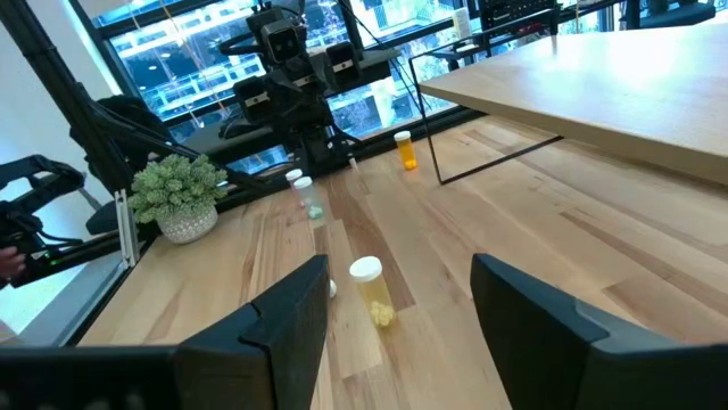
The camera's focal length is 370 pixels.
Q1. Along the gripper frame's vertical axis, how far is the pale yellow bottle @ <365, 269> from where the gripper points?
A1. 10.1 cm down

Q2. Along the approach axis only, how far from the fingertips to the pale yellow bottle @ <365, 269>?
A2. ~17.0 cm

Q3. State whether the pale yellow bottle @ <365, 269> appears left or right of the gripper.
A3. left

